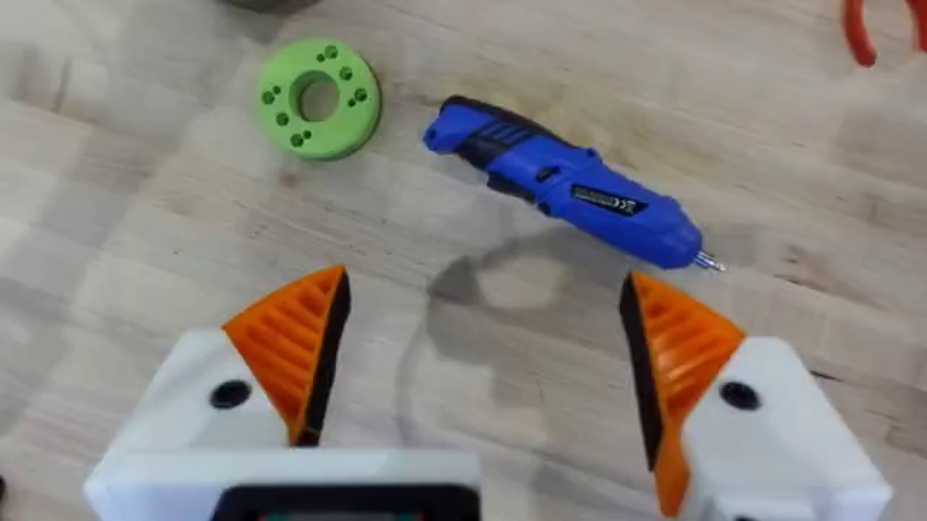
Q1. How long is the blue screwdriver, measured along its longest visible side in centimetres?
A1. 19.7 centimetres.

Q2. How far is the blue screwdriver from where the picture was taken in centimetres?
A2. 35.6 centimetres.

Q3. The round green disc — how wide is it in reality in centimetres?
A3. 9.1 centimetres.

